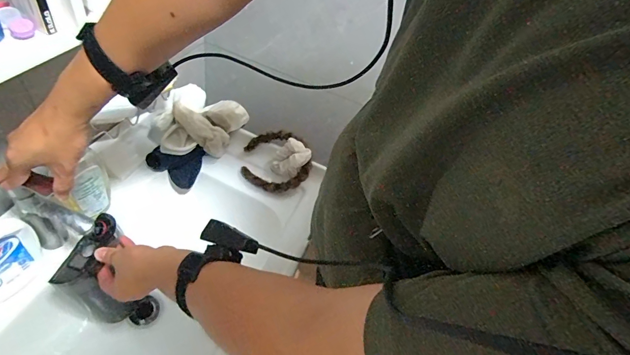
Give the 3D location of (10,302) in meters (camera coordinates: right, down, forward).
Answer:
(-0.492, 0.202, 0.527)

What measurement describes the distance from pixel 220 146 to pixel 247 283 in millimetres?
480

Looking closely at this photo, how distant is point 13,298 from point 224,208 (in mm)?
388

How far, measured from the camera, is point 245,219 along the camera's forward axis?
2.445 feet

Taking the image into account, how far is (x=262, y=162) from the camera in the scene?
0.807 meters

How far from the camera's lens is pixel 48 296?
577mm

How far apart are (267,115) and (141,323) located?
611 mm

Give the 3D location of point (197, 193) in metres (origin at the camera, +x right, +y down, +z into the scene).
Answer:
(-0.262, 0.034, 0.753)

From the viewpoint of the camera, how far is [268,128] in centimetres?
100.7

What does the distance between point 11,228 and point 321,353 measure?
1.694 feet

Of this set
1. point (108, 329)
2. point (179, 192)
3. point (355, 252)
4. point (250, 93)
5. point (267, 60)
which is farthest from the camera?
point (250, 93)

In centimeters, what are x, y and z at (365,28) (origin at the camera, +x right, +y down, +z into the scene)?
(10.2, -31.1, 73.6)

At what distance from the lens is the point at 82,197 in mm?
576

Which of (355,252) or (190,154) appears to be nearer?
(355,252)

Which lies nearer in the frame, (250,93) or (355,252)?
(355,252)

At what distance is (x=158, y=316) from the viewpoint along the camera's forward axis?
0.674 meters

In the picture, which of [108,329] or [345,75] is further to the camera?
[345,75]

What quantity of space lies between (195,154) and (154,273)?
37.8cm

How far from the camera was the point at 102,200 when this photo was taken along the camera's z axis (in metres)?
0.622

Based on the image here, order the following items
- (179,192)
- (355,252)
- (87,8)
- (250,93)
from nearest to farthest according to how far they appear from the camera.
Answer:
1. (355,252)
2. (87,8)
3. (179,192)
4. (250,93)

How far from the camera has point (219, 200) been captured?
2.483 ft

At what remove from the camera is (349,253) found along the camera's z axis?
0.375m

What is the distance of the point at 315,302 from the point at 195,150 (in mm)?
563
